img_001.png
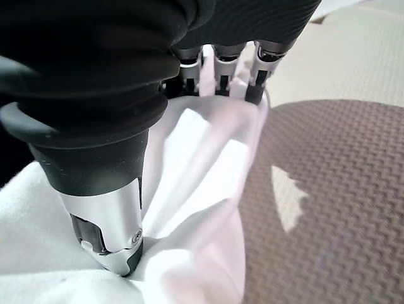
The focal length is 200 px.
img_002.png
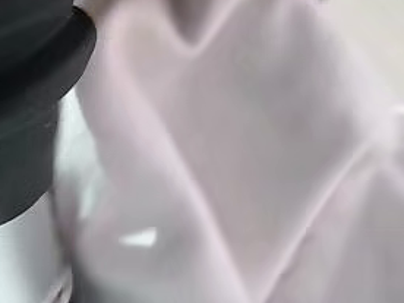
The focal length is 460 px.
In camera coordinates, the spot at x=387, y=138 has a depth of 16 centimetres.
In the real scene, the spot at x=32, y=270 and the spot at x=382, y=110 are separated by 12 centimetres, point to point.
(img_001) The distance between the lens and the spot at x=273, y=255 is 10 centimetres.
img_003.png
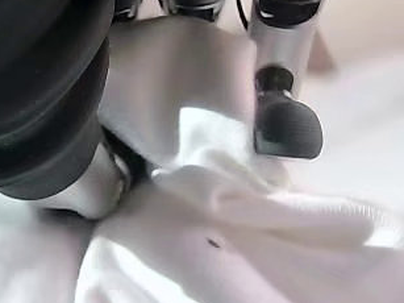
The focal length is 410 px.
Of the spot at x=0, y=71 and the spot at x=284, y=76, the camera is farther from the spot at x=284, y=76.
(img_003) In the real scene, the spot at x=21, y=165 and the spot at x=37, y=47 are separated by 2 centimetres, point to point.
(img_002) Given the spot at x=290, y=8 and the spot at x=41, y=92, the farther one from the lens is the spot at x=290, y=8.
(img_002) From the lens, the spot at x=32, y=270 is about 9 centimetres away.
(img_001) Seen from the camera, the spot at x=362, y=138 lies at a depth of 13 centimetres.
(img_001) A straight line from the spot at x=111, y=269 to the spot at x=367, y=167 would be 15 centimetres long.
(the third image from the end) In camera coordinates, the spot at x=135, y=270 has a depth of 8 centimetres.
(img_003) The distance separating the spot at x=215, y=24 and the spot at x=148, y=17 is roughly 2 centimetres.
